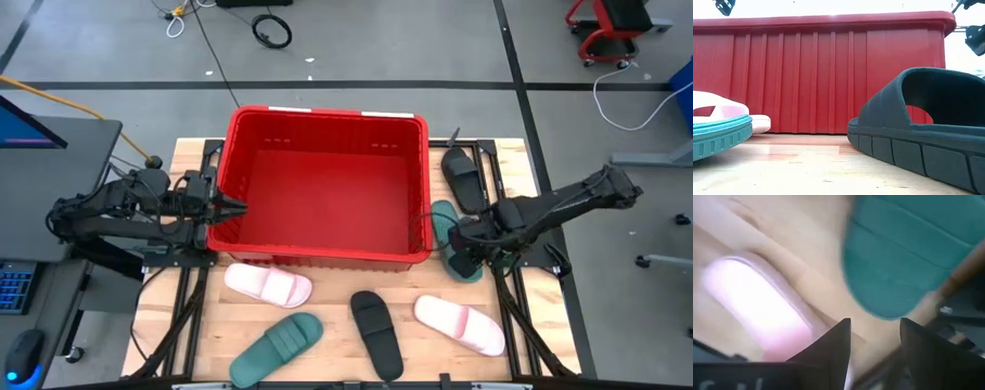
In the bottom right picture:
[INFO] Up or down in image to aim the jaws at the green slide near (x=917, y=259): up
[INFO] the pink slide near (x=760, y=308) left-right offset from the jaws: 12.5 cm left
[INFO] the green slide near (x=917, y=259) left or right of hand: right
